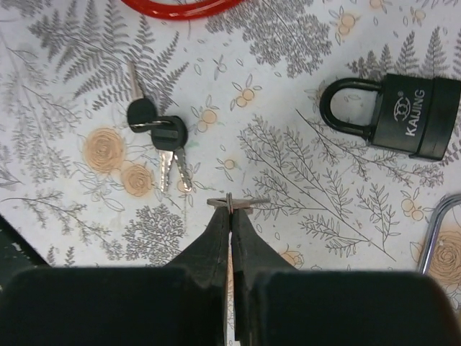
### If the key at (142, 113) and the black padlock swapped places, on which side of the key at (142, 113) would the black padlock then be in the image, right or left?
left

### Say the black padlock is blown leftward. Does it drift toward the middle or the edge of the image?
the middle

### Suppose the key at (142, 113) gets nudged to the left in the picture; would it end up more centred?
no

